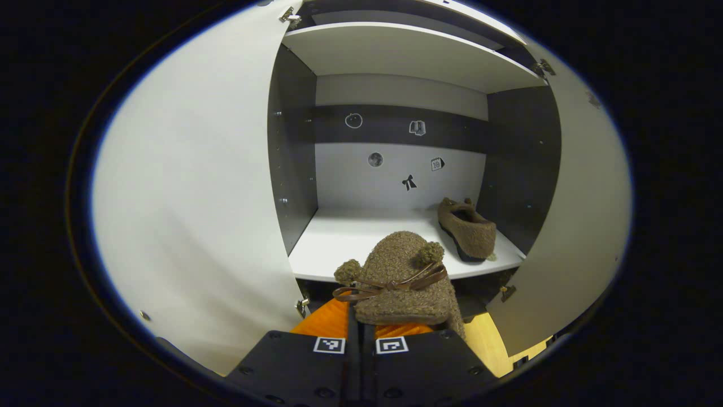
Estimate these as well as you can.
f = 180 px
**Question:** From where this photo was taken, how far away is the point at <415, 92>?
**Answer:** 37.0 centimetres

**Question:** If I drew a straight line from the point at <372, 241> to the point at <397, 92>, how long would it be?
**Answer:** 41.7 centimetres

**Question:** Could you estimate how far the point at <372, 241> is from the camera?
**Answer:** 35.4 centimetres

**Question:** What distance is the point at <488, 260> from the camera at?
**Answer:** 27.0 centimetres

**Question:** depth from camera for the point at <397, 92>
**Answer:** 37.1 centimetres

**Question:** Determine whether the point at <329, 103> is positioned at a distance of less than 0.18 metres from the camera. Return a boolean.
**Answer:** false

